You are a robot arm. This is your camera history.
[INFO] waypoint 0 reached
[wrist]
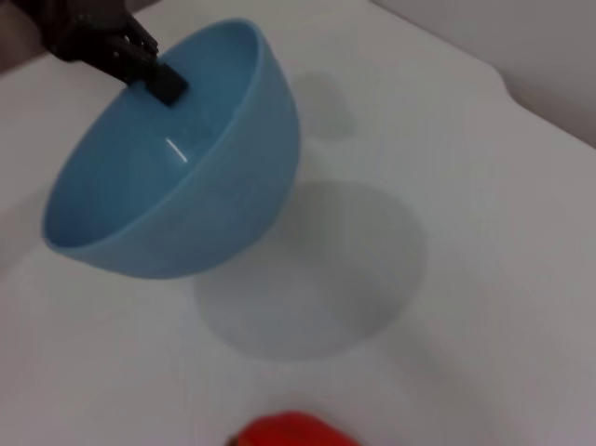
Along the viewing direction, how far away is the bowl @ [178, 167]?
0.382 metres.
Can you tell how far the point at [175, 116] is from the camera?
About 0.378 metres from the camera.
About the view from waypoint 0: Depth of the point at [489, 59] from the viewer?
Roughly 0.485 metres from the viewpoint.
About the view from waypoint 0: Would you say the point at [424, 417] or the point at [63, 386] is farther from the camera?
The more distant is the point at [63, 386].
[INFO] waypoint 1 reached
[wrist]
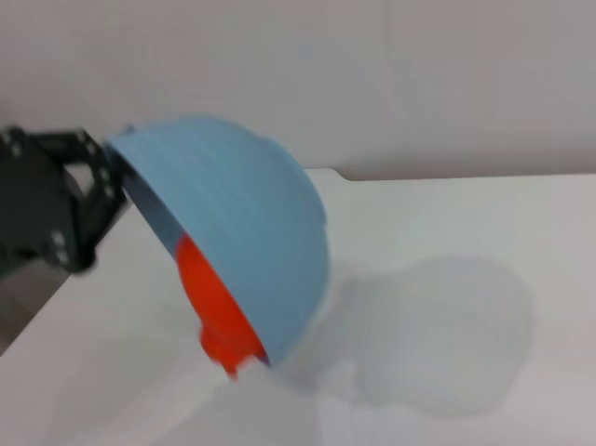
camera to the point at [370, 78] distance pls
Somewhere near 0.521 metres.
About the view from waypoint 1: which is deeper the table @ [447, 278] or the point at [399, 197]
The more distant is the point at [399, 197].
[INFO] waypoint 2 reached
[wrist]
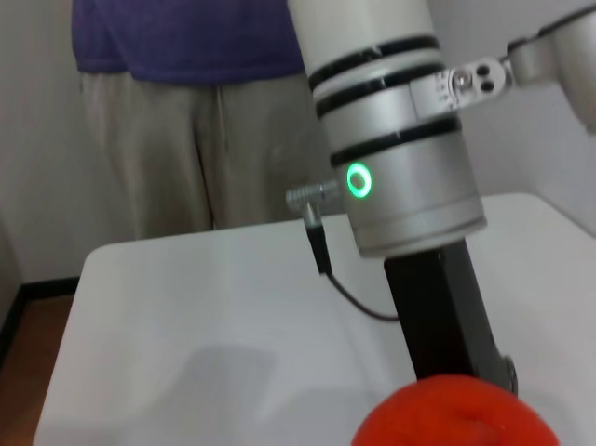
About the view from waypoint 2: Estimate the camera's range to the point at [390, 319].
About 0.525 metres.
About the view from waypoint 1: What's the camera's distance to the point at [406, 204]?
The depth is 0.531 metres.
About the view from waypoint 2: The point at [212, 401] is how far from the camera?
Approximately 0.450 metres.
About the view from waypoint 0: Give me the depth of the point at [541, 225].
Roughly 0.365 metres from the viewpoint.
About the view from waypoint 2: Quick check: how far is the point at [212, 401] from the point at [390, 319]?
Approximately 0.178 metres.
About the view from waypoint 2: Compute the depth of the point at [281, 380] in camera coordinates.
Roughly 0.466 metres from the viewpoint.
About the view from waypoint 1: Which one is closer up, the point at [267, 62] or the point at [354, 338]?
The point at [354, 338], it seems.
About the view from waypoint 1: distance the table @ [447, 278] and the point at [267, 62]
Roughly 0.293 metres.
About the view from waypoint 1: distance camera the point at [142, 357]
It's roughly 0.589 metres from the lens.
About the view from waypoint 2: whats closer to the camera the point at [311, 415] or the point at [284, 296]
It's the point at [311, 415].
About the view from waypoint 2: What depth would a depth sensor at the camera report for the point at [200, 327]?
That's 0.533 metres.
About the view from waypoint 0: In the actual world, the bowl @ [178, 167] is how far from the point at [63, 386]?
I get 0.156 metres.
